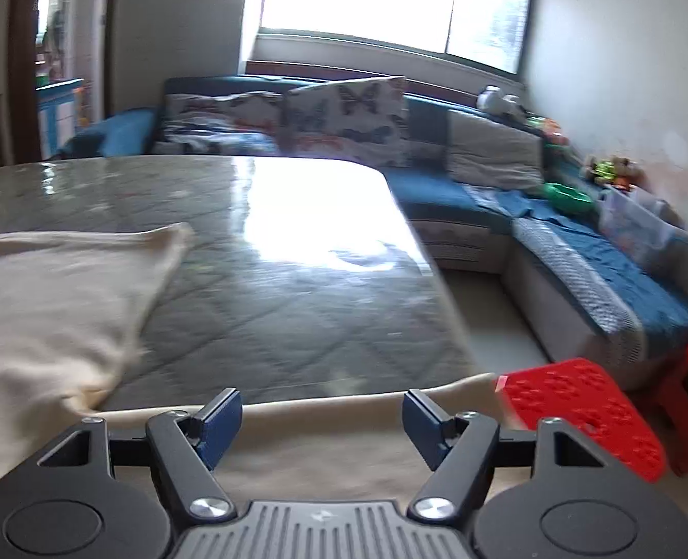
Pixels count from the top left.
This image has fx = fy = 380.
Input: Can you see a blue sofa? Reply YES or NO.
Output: YES
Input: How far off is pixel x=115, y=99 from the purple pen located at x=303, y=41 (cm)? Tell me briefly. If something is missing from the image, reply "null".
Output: null
